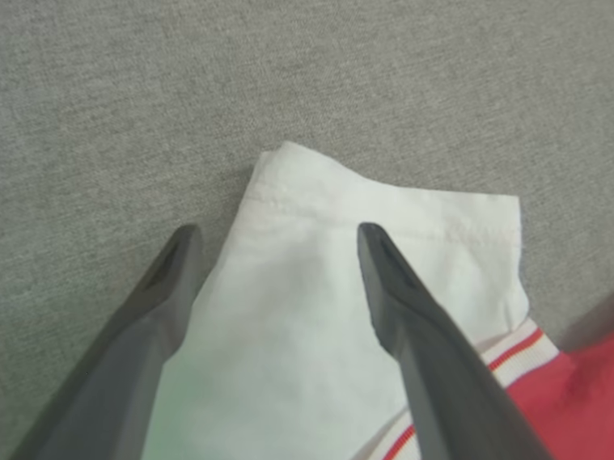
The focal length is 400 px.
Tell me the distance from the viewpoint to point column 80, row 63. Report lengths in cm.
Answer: About 11.1 centimeters.
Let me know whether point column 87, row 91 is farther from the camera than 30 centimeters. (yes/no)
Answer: No.
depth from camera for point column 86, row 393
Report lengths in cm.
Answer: About 6.0 centimeters.
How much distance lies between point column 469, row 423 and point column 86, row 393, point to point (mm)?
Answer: About 58 millimeters.
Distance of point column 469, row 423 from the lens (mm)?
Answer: About 61 millimeters.
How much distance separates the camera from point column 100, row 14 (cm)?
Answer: About 11.5 centimeters.
